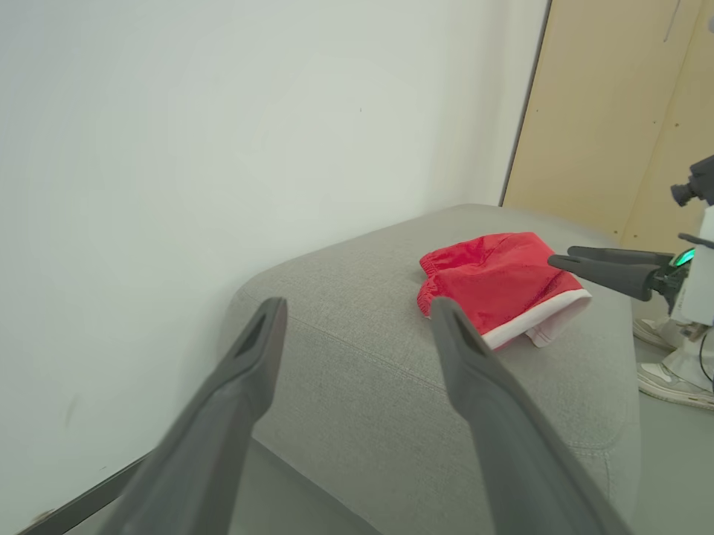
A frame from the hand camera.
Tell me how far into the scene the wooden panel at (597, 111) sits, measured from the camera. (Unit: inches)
60.6
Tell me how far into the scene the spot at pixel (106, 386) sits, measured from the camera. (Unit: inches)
18.4
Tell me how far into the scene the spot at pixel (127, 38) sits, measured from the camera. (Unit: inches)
14.5
